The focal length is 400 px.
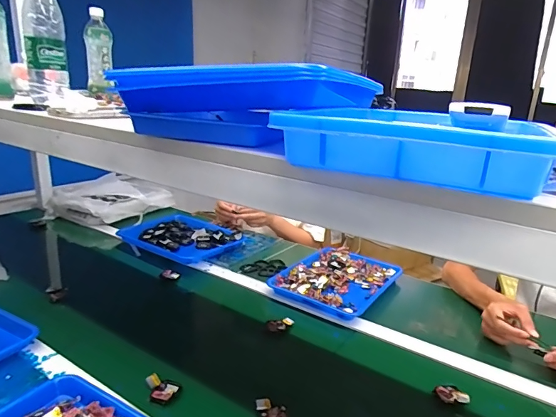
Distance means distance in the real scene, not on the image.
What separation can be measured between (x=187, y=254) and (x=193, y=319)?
1192 millimetres

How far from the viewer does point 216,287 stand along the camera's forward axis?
1.051 metres

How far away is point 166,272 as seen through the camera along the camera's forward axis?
3.235 feet

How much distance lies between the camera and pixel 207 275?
1.018m

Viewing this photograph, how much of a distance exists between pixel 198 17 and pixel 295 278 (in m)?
1.896

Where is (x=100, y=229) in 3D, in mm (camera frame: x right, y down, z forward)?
(-549, 65, 1276)

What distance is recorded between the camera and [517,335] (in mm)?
717

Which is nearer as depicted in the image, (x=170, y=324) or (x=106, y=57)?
(x=106, y=57)

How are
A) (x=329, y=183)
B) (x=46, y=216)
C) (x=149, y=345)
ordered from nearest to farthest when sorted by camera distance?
(x=329, y=183) → (x=46, y=216) → (x=149, y=345)

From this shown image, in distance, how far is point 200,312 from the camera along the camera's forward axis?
2.209m

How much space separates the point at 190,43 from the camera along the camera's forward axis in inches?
90.04

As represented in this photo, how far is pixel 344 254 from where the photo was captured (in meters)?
1.101

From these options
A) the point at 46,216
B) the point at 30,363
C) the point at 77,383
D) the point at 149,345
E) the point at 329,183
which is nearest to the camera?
the point at 329,183

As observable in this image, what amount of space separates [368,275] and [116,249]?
839 mm

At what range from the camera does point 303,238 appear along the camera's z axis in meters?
1.303

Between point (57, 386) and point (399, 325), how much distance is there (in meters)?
0.626

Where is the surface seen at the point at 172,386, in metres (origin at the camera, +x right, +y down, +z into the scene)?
(-0.165, 0.281, 0.641)

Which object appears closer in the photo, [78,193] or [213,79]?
[213,79]

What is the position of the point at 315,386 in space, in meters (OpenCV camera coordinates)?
(0.071, 0.333, 0.739)

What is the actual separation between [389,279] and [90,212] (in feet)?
2.986

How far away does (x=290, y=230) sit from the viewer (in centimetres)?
127.9

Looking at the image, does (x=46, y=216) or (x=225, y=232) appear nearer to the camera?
(x=225, y=232)

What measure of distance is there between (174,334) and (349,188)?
6.244ft
